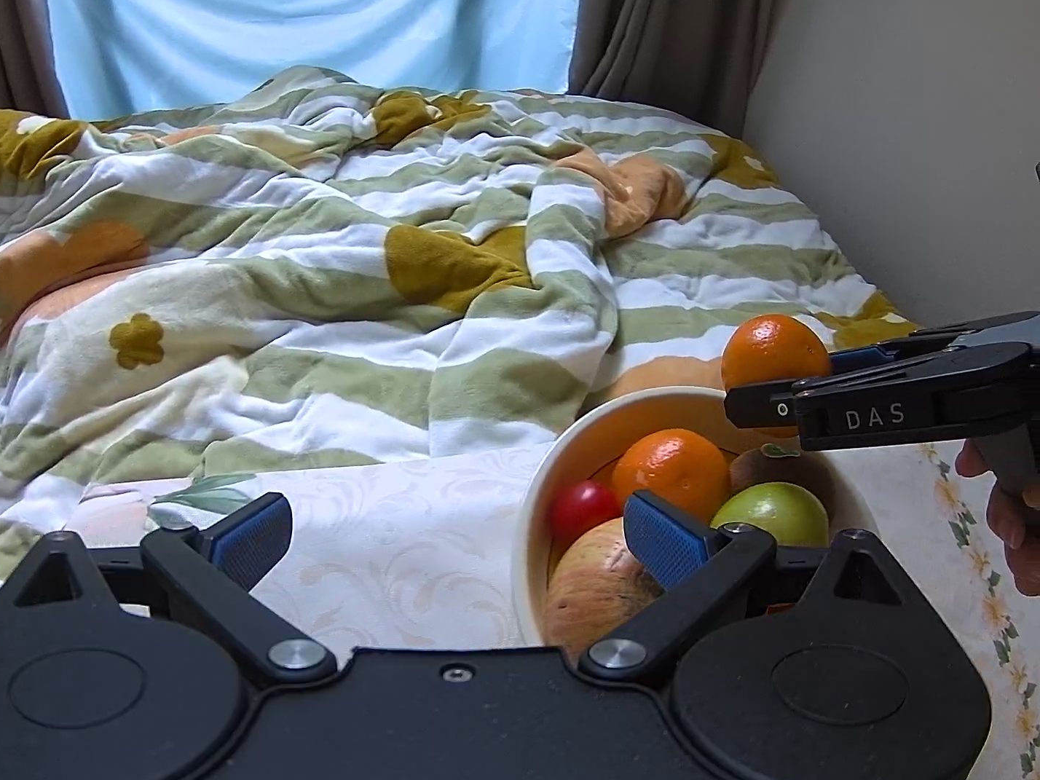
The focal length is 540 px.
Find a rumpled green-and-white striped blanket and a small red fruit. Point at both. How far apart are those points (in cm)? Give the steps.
Rumpled green-and-white striped blanket: pixel (312, 259), depth ≈ 58.5 cm
Small red fruit: pixel (583, 505), depth ≈ 22.2 cm
Gap in the image plane ≈ 28.4 cm
Depth gap = 58.5 - 22.2 = 36.3 cm
Distance = √(gap in the image plane² + depth gap²) = √(28.4² + 36.3²) = 46.1 cm
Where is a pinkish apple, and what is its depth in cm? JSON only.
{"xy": [593, 587], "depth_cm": 16.6}
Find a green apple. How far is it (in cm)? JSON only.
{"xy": [775, 512], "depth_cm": 17.8}
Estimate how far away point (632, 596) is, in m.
0.160
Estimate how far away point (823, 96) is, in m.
0.815
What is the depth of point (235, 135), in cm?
75.4
